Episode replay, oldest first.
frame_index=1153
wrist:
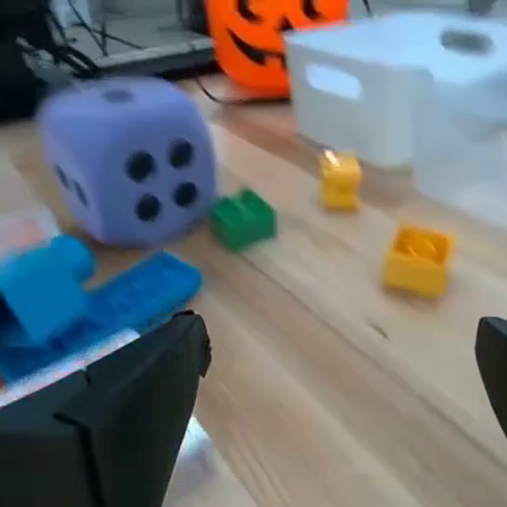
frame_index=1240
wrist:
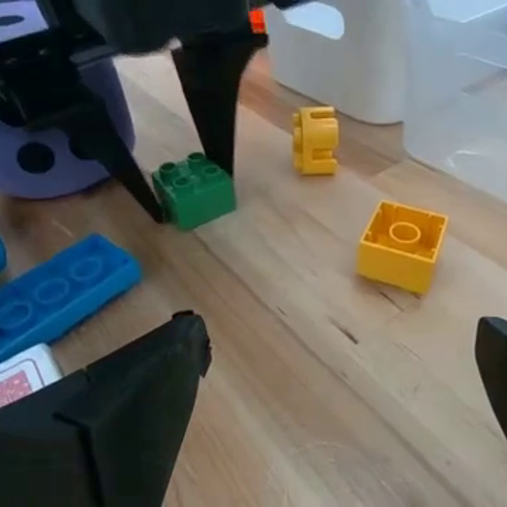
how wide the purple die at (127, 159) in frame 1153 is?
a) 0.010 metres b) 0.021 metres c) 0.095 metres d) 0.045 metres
c)
